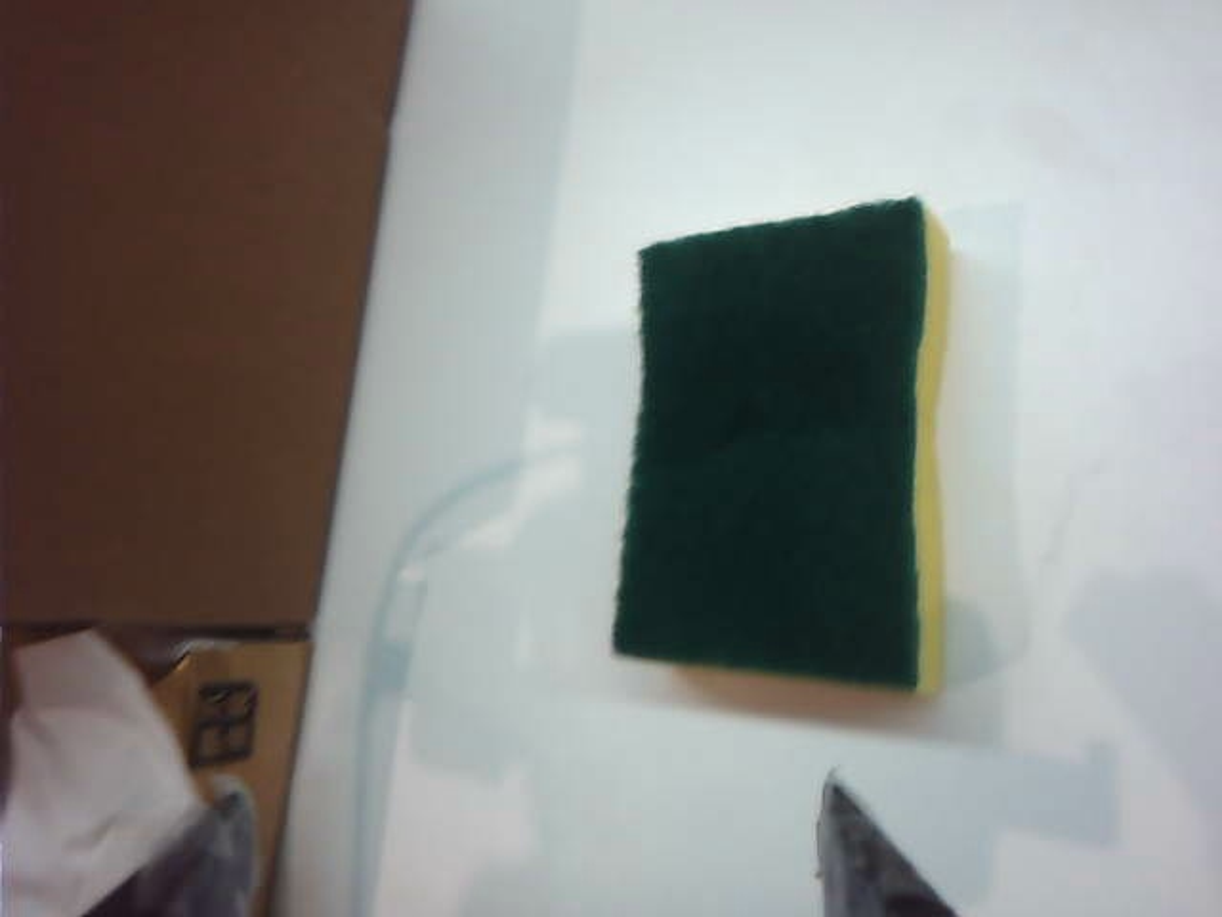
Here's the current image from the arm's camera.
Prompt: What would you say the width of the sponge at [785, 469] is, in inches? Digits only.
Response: 2.7

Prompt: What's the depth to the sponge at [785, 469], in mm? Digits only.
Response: 192

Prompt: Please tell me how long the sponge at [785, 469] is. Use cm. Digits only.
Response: 10.2

